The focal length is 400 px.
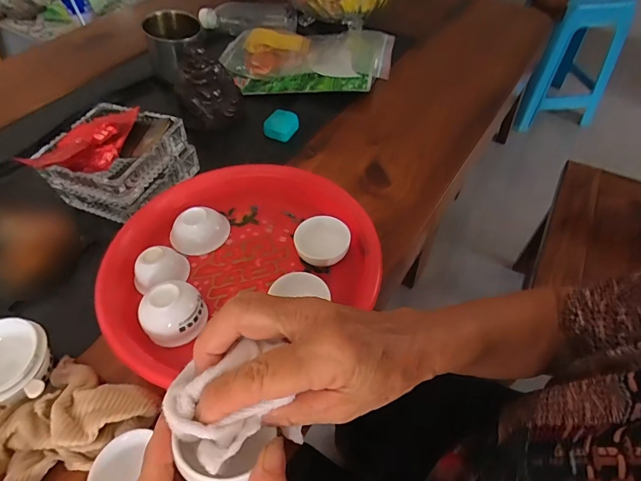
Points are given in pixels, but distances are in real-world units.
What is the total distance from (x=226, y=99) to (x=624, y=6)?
5.079ft

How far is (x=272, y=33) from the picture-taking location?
0.686 metres

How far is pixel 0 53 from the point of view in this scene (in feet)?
4.368

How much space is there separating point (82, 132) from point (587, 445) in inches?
20.80

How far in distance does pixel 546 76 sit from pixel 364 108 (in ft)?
4.448

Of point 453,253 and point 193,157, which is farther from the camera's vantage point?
point 453,253

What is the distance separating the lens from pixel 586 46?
5.110 feet

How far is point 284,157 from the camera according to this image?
0.525 metres

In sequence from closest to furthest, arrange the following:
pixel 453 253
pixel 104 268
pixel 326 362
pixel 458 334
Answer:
1. pixel 326 362
2. pixel 458 334
3. pixel 104 268
4. pixel 453 253

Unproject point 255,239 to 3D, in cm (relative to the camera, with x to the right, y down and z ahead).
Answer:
(-6.9, -0.1, 41.9)

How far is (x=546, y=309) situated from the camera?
319 millimetres

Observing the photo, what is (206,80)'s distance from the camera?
54.8 cm

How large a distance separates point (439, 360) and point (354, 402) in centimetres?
6.2

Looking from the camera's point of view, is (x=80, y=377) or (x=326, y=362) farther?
(x=80, y=377)

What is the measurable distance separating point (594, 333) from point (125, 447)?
339 millimetres

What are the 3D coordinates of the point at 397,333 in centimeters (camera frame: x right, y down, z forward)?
(4.3, 5.2, 22.4)

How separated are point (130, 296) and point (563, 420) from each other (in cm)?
36.4

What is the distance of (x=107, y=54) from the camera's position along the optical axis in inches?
29.74

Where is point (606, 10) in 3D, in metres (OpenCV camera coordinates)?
(0.977, -0.787, 1.365)

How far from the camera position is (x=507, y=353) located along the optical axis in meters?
0.292

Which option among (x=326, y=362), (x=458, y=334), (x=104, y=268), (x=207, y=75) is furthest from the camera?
(x=207, y=75)

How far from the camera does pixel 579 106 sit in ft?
5.527
